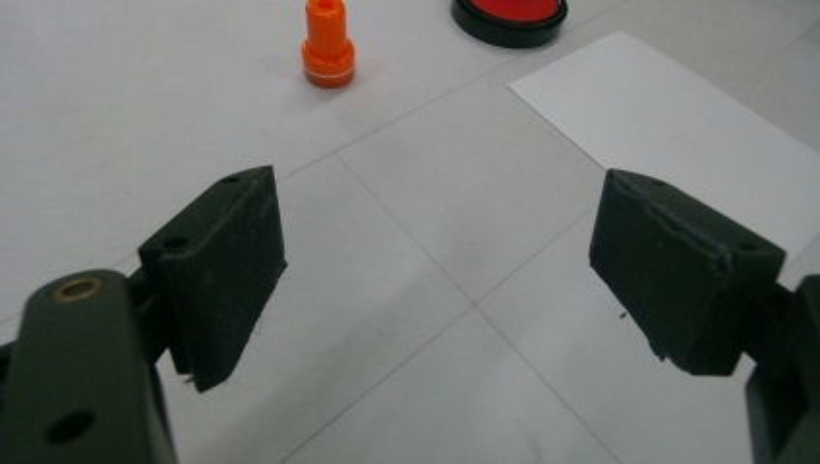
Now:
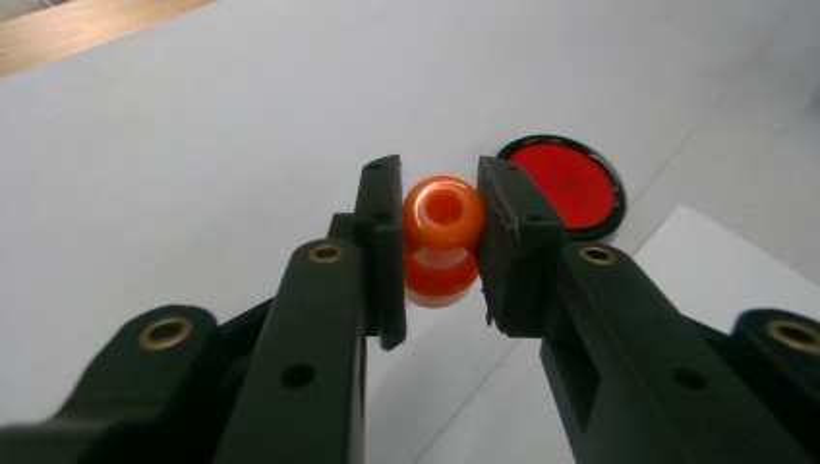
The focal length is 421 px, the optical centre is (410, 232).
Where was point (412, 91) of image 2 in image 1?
out of view
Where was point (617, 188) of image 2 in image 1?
[560, 2]
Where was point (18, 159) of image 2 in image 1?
out of view
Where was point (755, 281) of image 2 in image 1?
[669, 83]
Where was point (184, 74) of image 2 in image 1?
out of view
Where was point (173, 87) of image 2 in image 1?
out of view
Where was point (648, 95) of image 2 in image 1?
out of view
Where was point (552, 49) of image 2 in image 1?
out of view
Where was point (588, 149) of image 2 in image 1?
out of view
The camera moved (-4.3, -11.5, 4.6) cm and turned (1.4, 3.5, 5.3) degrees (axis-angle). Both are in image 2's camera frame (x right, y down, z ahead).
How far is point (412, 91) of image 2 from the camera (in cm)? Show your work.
In image 1: out of view, so can't triangulate
Estimated depth: about 25.7 cm
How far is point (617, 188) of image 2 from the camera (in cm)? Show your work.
In image 1: (560, 2)
Lens distortion: small
Without the rotation = (560, 2) rotated by (-1.4, -3.5, -5.3) degrees = (509, 8)
Parallax in y = 8 - 188 = -180 px
Pixels from centre = 8 - 232 = -224 px
Depth = (focal length * move down - pixels from centre * move ahead) / parallax = (421 * (-11.5) - (-224) * 4.6) / (-180) = (-4841.5 - (-1030.4)) / (-180) = -3811.1 / (-180) = 21.2 cm
